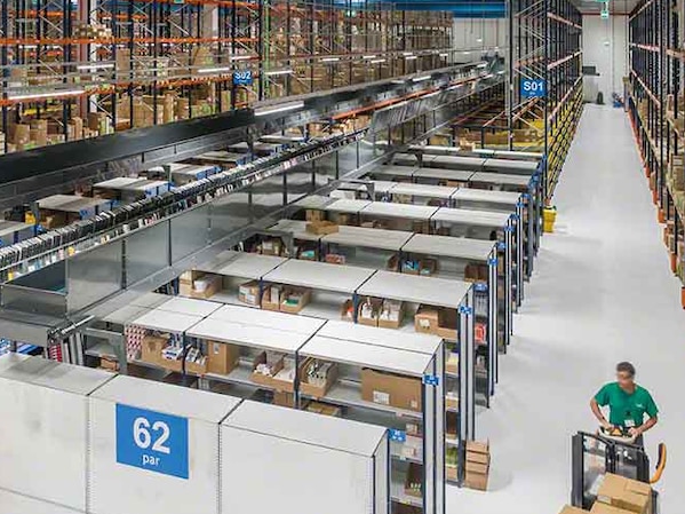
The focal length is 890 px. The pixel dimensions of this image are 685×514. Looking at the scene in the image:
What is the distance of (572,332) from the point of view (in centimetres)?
1116

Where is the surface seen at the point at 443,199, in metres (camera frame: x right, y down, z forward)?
(1.35, -0.77, 12.35)

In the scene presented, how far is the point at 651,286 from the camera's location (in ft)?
44.0

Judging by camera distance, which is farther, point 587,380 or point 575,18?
point 575,18

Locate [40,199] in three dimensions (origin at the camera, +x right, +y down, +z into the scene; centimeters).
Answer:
(-340, -65, 982)

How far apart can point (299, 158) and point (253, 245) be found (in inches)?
57.0

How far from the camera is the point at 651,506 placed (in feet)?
19.1

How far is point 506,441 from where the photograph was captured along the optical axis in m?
8.02

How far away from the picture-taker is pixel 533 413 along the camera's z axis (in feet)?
28.4

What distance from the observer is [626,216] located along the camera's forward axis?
18706 millimetres

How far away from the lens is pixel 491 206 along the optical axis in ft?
40.7

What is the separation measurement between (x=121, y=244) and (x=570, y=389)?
5406mm

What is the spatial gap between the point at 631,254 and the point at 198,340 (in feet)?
33.9

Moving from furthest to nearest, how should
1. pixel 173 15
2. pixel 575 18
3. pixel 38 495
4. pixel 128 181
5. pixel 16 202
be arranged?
pixel 575 18 > pixel 173 15 > pixel 128 181 > pixel 16 202 > pixel 38 495

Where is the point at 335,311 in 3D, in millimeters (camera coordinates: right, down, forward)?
(-68, 514, 8379)

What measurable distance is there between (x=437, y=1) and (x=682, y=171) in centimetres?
1906

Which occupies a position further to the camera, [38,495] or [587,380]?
[587,380]

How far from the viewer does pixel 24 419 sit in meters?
5.03

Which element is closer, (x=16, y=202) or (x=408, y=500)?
(x=408, y=500)

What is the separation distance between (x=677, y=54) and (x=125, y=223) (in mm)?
8840

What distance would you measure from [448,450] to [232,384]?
187cm

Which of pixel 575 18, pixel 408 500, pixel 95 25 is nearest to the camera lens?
pixel 408 500

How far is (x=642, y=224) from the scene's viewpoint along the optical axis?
17935 millimetres
